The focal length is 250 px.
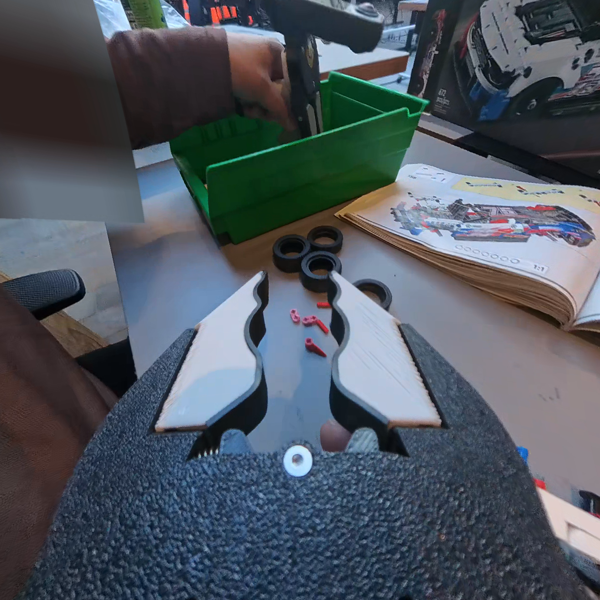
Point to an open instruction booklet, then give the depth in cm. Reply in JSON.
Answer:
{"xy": [471, 233], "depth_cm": 27.7}

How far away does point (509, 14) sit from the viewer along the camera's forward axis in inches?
14.99

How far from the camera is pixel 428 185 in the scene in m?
0.358

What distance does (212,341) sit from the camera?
0.286ft

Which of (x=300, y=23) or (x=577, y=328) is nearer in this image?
(x=577, y=328)

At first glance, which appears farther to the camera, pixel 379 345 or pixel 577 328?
pixel 577 328

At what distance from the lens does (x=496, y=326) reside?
0.761ft

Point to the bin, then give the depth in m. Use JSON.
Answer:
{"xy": [292, 182], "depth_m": 0.289}

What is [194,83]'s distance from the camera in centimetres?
27.8

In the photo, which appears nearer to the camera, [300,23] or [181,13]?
[300,23]

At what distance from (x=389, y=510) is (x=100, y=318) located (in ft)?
4.651

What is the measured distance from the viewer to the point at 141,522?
43 millimetres

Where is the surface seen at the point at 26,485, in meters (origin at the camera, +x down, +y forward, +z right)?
(0.118, 0.160, -0.174)

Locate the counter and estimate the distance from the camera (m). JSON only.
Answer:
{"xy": [487, 373], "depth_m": 0.207}

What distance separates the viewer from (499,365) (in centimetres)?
21.0

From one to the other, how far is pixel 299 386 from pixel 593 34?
0.567 metres

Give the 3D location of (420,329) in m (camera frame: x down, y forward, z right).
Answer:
(0.028, 0.235, 0.112)

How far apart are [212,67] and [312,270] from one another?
0.811ft

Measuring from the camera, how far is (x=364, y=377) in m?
0.075

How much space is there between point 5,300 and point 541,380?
461mm
